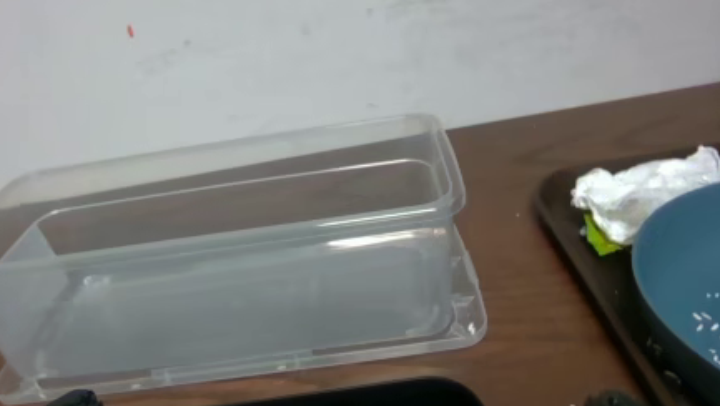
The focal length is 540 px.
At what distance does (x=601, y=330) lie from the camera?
1.050 feet

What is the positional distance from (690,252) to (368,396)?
222 mm

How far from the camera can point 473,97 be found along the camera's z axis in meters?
0.602

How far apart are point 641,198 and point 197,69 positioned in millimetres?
432

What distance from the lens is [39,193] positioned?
0.397 meters

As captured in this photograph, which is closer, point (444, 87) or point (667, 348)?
point (667, 348)

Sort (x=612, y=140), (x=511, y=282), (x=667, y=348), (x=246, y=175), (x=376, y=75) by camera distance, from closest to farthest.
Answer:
(x=667, y=348)
(x=511, y=282)
(x=246, y=175)
(x=612, y=140)
(x=376, y=75)

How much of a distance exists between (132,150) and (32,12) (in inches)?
6.42

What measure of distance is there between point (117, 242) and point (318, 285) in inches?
7.78

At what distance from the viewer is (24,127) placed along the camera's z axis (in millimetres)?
580

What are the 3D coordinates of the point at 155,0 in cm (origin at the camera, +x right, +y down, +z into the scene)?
(-20.1, -19.8, 53.3)

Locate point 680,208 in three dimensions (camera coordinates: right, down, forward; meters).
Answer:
(0.194, 0.004, 0.331)

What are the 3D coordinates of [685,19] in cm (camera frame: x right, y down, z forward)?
(34.1, -19.2, 58.1)

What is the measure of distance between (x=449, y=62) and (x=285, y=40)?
174 mm

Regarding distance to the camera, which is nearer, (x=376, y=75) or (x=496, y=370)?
(x=496, y=370)

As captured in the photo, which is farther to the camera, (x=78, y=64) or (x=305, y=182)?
(x=78, y=64)

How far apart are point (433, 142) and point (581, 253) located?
0.136 metres

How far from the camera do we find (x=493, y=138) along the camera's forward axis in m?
0.576

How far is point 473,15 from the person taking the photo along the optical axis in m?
0.562

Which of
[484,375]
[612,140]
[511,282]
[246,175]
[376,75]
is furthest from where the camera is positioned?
[376,75]

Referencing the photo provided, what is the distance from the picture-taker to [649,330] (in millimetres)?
301

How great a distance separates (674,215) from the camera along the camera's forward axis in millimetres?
328

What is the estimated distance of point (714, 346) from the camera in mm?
287
